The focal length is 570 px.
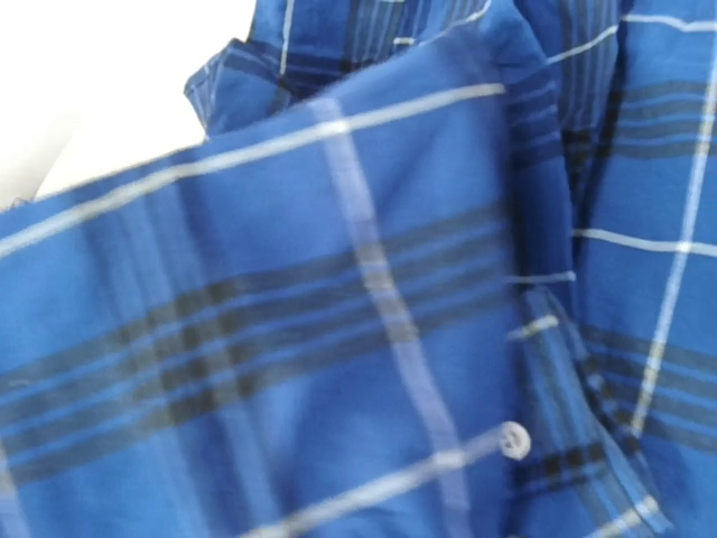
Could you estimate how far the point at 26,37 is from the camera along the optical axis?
0.540 meters

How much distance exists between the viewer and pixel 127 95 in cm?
53.5

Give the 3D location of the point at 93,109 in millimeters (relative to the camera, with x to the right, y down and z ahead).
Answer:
(-283, -175, 580)

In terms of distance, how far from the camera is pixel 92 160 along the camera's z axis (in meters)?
0.539

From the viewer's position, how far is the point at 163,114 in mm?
477

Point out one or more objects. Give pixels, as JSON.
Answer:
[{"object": "small smooth white plastic button", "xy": [514, 441]}]

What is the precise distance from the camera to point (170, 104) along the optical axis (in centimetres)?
47.4

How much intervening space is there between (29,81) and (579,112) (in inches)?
23.43

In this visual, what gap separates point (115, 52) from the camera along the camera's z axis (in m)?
0.582

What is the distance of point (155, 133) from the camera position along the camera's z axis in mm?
476

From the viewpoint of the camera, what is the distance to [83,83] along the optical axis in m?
0.592

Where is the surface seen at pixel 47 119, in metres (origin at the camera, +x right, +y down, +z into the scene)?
(-0.355, -0.175, 0.606)
